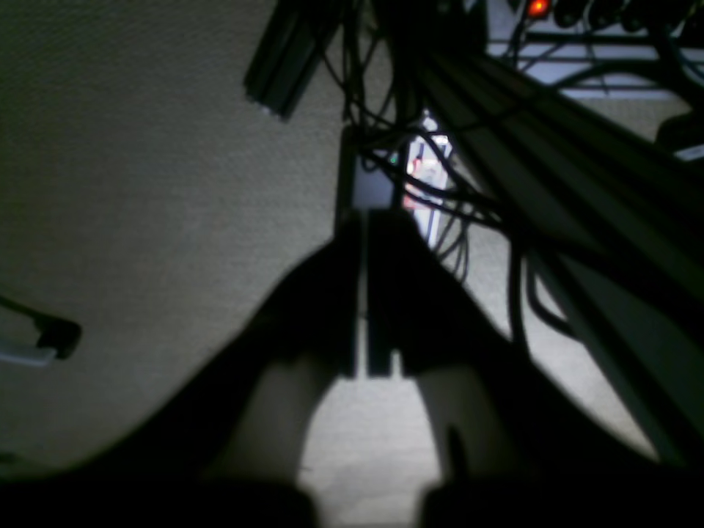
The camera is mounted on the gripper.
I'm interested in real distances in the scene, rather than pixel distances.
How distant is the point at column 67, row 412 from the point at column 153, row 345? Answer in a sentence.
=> distance from the point at column 153, row 345 to the point at column 67, row 412 is roughly 0.394 m
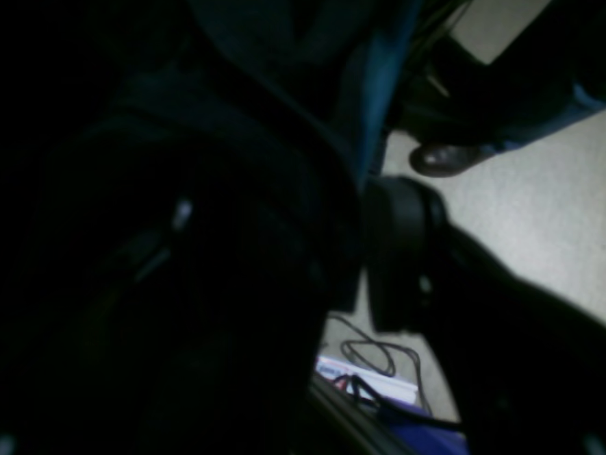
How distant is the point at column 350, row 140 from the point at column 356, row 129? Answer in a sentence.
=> distance from the point at column 356, row 129 to the point at column 350, row 140 is roughly 0.007 m
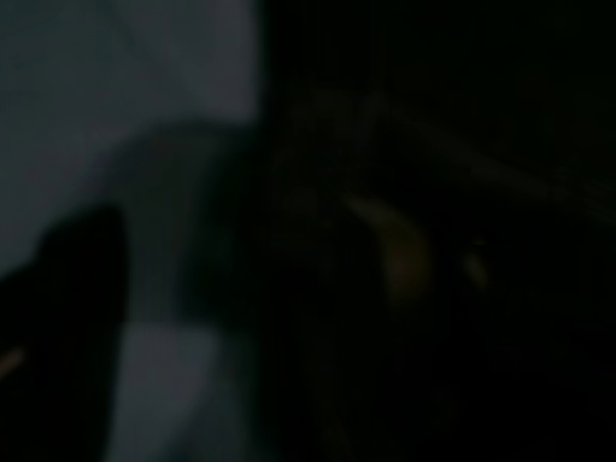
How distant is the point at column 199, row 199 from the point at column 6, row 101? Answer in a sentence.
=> distance from the point at column 6, row 101 to the point at column 199, row 199 is roughly 0.049 m
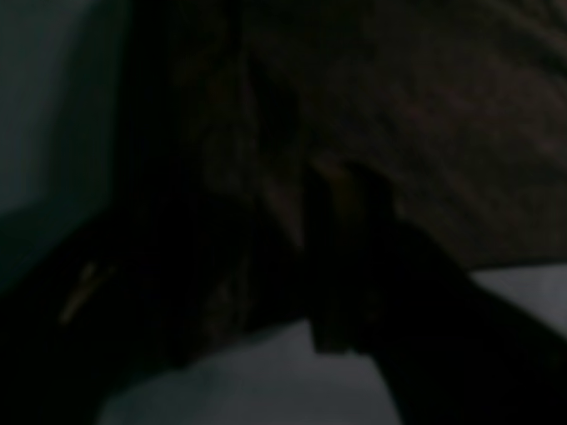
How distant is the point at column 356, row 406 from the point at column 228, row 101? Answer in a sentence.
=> distance from the point at column 228, row 101 to the point at column 356, row 406 is roughly 0.119 m
